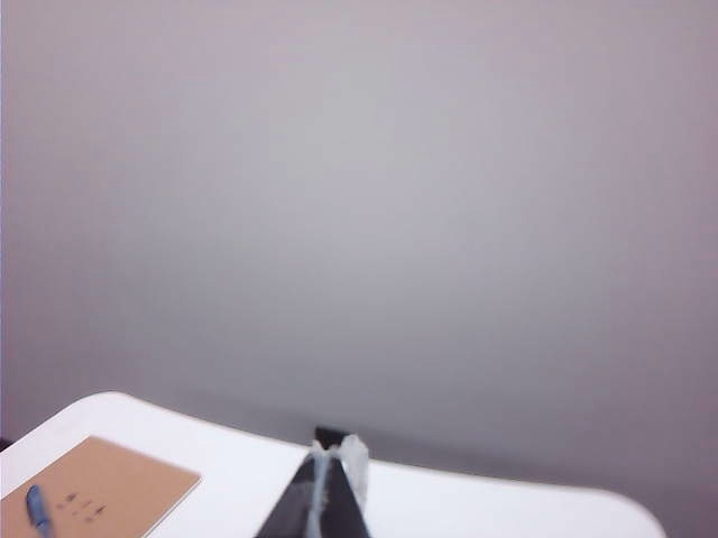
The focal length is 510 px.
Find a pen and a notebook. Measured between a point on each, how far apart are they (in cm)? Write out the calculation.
Pen: pixel (36, 510), depth ≈ 51.6 cm
Notebook: pixel (102, 493), depth ≈ 54.9 cm
Offset across the image ≈ 5.2 cm
Depth offset = 54.9 - 51.6 = 3.3 cm
Straight-line distance = √(offset across the image² + depth offset²) = √(5.2² + 3.3²) = 6.2 cm
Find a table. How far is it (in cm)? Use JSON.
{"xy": [471, 506], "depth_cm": 50.8}
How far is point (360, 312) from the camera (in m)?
0.904
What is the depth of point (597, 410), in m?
0.802
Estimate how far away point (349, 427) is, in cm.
102.4
